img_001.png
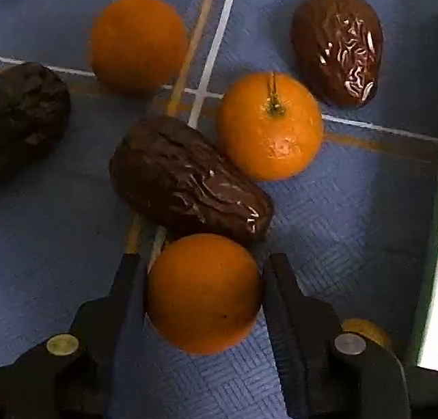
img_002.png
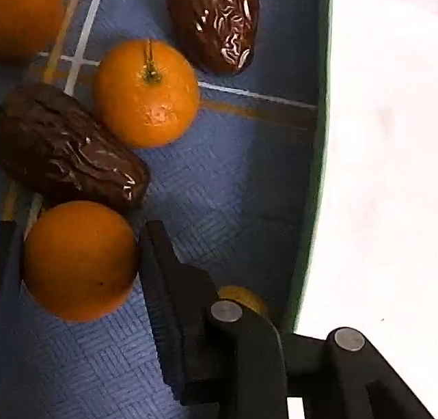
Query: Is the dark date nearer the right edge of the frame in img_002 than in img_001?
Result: No.
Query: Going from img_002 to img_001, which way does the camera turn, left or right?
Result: Left.
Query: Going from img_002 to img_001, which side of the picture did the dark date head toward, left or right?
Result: Right.
